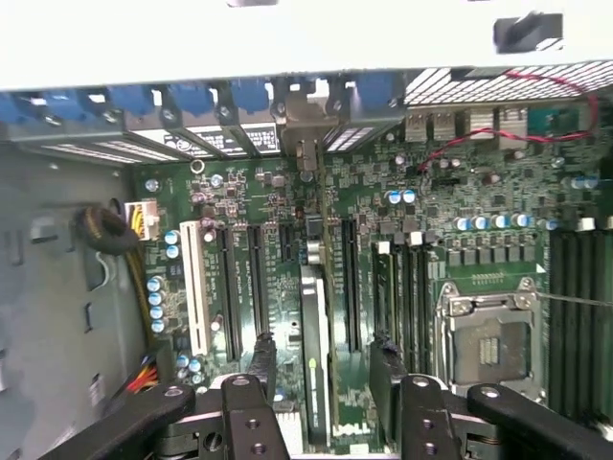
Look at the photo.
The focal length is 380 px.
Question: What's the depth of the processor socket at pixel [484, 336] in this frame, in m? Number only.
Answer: 0.261

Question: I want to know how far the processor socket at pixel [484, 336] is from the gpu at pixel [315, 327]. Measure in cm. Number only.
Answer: 14.4

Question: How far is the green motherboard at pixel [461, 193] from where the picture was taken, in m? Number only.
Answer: 0.253

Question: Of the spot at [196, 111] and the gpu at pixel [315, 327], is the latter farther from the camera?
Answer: yes

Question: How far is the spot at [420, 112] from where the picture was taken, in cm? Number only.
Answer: 22.1

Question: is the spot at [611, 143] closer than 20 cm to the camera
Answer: no

